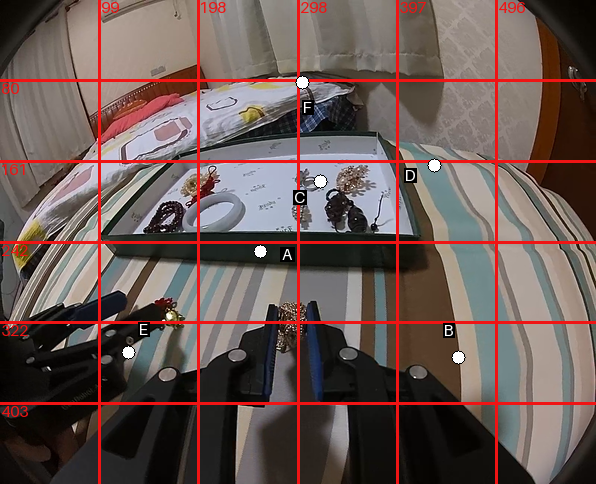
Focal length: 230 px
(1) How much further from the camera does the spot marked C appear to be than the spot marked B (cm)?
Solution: It's 15.0 cm deeper.
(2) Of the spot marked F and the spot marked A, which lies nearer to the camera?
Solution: The spot marked A is in front.
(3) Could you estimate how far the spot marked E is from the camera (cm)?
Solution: About 14.0 cm from the camera.
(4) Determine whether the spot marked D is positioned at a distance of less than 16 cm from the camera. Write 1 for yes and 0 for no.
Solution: 0
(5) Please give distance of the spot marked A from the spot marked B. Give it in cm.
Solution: It comes to 15.9 cm.
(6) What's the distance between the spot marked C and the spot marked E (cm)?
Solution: Estimated: 26.1 cm.
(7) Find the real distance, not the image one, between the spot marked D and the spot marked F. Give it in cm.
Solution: Close to 77.9 cm.
